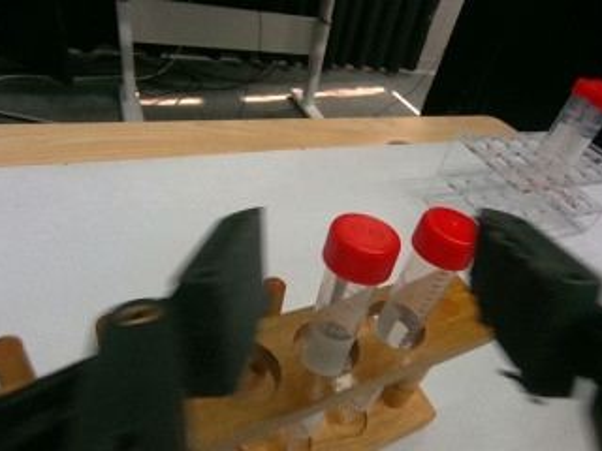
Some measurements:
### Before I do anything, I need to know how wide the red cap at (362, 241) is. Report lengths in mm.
approximately 20 mm

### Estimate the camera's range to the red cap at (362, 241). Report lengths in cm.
approximately 11.0 cm

